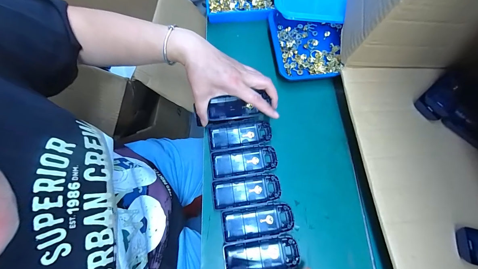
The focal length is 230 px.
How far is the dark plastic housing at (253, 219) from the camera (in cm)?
34.5
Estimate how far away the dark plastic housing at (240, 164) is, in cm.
37.5
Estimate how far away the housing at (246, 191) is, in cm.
36.0
